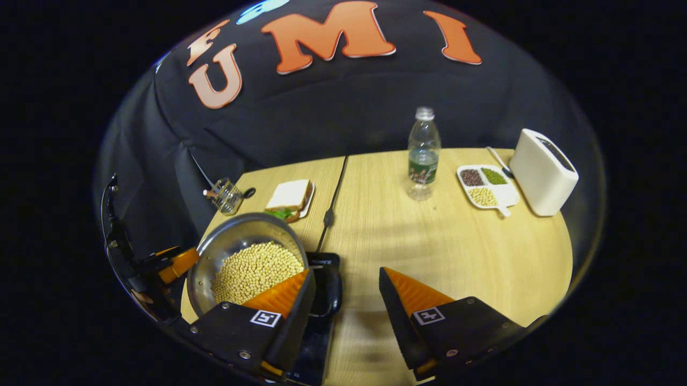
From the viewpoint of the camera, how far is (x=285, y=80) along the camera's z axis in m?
0.37

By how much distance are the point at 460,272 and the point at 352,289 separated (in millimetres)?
198

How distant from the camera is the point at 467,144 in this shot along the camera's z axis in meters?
0.50

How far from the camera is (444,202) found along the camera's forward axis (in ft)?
1.17

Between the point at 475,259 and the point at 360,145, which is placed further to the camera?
the point at 360,145

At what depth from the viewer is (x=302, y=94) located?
42.4cm

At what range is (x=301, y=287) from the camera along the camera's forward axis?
106mm

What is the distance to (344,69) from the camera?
35.1cm

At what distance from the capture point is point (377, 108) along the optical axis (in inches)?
18.05

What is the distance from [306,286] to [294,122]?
1.863ft

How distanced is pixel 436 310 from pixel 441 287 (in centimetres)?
22.4

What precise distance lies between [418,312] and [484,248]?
0.29m

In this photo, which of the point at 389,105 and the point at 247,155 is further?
the point at 247,155

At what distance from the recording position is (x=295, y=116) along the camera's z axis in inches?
19.55

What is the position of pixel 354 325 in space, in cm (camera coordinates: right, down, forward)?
(1.7, 24.1, 20.7)

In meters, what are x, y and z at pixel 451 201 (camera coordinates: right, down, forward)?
(0.253, 0.013, 0.350)

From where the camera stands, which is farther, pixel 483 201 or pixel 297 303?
pixel 483 201

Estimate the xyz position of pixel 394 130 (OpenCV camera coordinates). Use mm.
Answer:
(168, -255, 521)

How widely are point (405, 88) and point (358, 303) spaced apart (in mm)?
604

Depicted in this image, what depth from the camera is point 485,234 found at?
0.25m

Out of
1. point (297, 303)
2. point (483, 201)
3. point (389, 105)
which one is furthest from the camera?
point (389, 105)

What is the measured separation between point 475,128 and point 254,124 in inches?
32.04

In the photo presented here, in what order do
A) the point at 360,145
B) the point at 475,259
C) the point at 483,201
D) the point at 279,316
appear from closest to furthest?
the point at 279,316 < the point at 475,259 < the point at 483,201 < the point at 360,145
